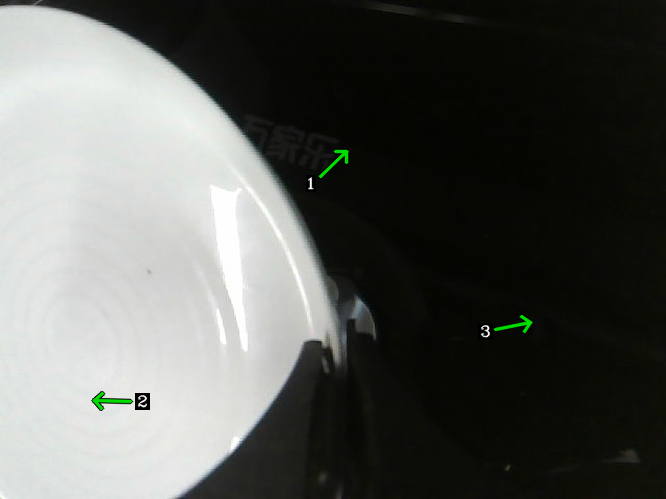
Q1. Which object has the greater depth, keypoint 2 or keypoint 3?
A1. keypoint 3

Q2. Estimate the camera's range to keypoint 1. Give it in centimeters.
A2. 20.4

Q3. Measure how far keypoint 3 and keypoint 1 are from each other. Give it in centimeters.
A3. 9.3

